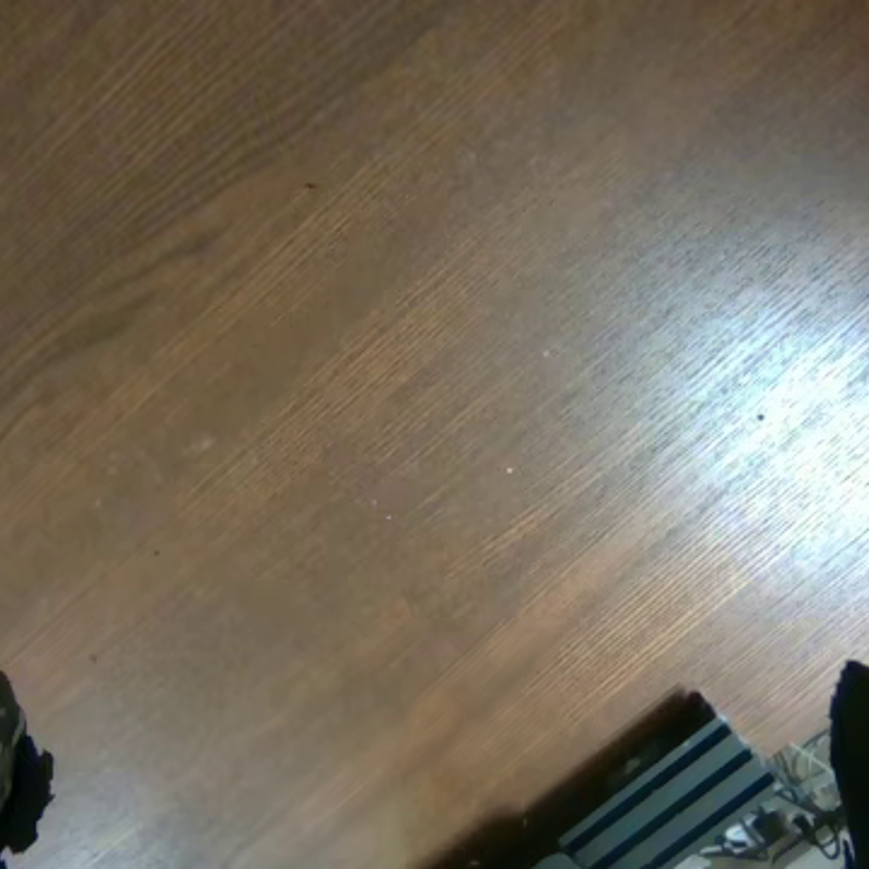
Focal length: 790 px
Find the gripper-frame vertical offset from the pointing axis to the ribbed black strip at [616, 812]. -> You'd move 267 millimetres down.
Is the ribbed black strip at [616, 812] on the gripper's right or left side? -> Right, no doubt.
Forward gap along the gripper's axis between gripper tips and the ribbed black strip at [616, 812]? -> Roughly 208 millimetres.
